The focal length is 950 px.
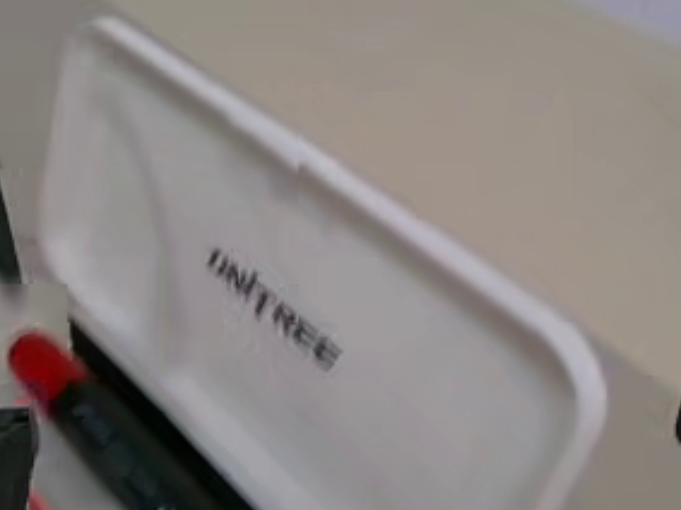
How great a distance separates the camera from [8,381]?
11.24 inches

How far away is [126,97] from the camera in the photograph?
0.26 metres

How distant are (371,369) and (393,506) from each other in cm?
3.3

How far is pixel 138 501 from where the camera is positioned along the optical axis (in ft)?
0.79

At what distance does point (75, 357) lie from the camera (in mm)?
279

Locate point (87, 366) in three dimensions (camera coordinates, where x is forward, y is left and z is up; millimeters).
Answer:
(276, 76, -33)

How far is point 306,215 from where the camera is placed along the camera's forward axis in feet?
0.71

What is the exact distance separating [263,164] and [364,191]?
0.03 metres

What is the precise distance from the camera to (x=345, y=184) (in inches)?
8.18

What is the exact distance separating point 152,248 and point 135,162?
0.02 m

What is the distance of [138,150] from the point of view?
0.26m

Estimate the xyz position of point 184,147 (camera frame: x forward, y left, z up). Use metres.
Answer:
(0.245, 0.041, 0.027)

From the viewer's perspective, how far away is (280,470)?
240 millimetres

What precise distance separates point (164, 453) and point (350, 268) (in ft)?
0.26

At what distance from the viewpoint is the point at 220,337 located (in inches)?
9.85

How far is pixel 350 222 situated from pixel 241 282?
0.145 ft

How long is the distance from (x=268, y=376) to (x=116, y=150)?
7.9cm

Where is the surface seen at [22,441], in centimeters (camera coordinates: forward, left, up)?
(9.3, 3.2, -1.9)
